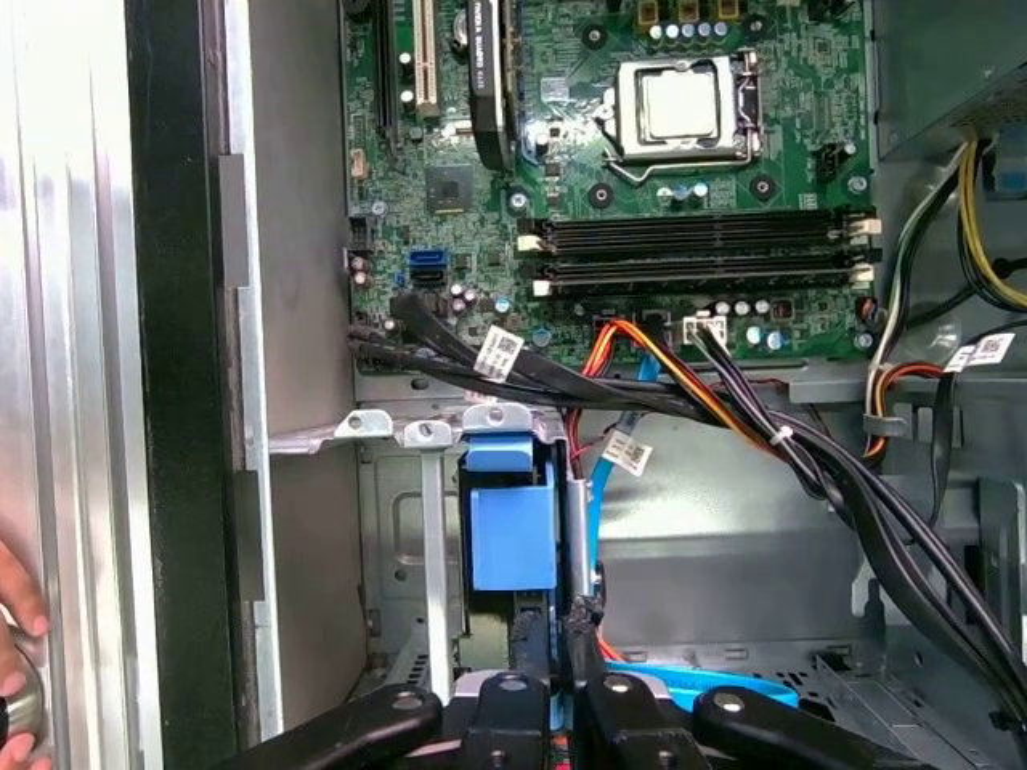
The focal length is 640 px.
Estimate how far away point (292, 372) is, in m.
0.223
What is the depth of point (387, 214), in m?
0.302
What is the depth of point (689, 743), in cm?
8.8
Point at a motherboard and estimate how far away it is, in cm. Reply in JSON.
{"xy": [572, 164], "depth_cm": 29.8}
